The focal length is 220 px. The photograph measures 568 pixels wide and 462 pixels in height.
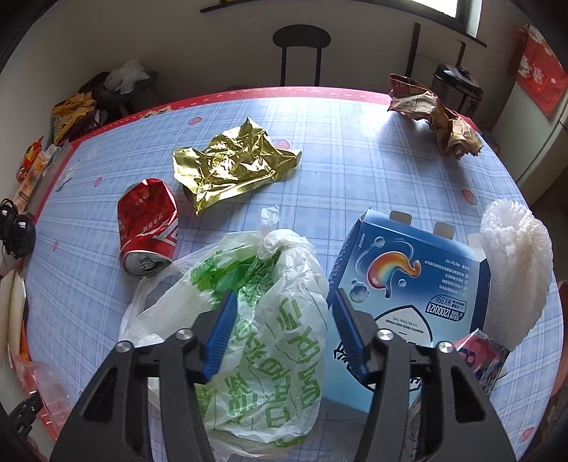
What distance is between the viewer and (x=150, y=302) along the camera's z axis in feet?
0.640

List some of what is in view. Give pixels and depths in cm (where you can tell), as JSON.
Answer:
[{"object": "white plastic bag", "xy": [270, 320], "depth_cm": 10.4}, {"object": "black stool", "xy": [302, 39]}, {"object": "gold foil wrapper", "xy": [231, 165], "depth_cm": 24.6}]

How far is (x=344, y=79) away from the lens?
95.9 cm

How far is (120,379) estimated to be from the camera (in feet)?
0.152

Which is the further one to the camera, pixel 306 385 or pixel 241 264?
pixel 241 264

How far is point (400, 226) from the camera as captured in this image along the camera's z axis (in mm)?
160

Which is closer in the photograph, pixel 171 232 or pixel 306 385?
pixel 306 385

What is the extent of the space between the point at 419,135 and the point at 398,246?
0.239 m

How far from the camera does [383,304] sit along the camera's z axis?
0.134m

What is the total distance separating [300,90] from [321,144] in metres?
0.169

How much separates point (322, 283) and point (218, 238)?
0.141 meters

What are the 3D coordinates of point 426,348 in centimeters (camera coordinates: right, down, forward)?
(6.0, 4.7, 6.8)

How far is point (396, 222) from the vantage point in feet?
0.541

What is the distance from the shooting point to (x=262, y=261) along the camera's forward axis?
141mm

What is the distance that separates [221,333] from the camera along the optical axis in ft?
0.282

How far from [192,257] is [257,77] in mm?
1140

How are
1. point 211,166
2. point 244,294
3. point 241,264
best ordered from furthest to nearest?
1. point 211,166
2. point 241,264
3. point 244,294

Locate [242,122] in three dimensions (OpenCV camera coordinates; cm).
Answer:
(-6.4, -17.9, 30.8)
